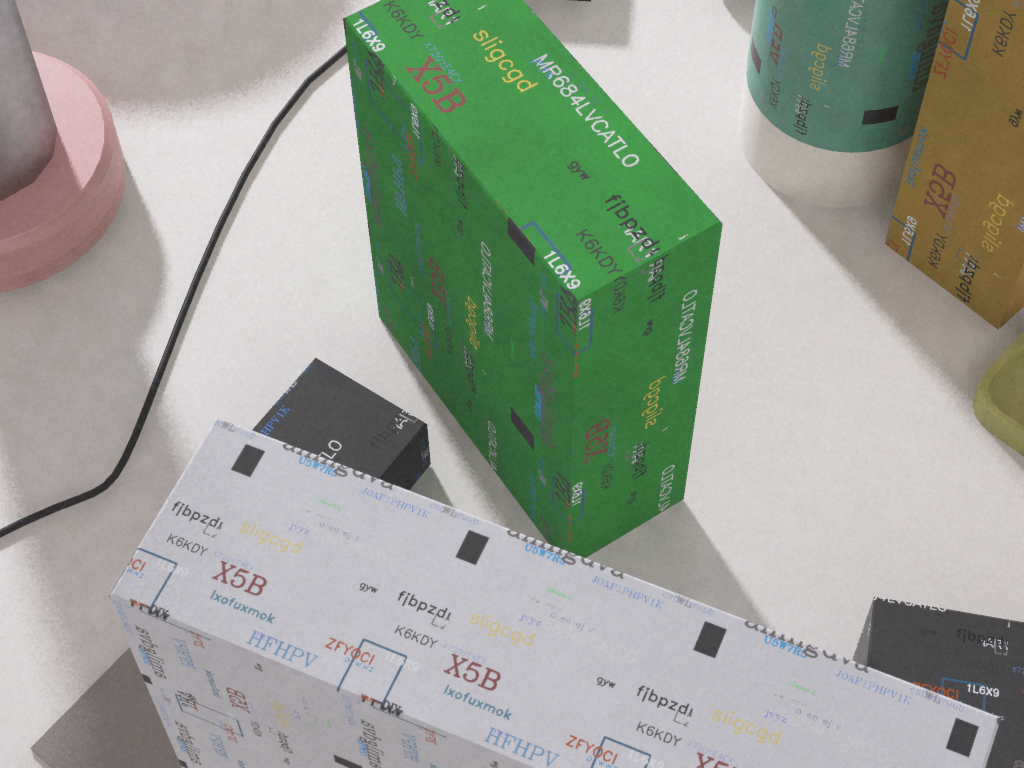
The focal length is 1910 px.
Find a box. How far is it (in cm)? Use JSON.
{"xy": [533, 259], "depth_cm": 62.9}
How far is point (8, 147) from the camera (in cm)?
81.3
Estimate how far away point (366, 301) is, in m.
0.846
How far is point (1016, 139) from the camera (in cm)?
74.7
